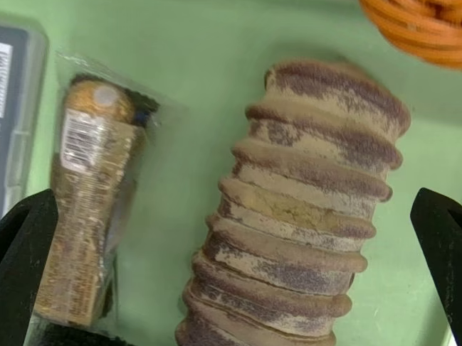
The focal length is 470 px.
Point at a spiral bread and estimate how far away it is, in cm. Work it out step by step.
Location: (279, 261)
Edges: (217, 209), (366, 261)
Size in pixels = sqrt((366 - 217)^2 + (261 - 209)^2) = 158 px
Real size: about 6.4 cm
Distance = focal length * real size / size in pixels = 470 * 6.4 / 158 = 19.0 cm
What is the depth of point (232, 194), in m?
0.19
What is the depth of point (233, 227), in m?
0.19
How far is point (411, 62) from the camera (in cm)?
20.0
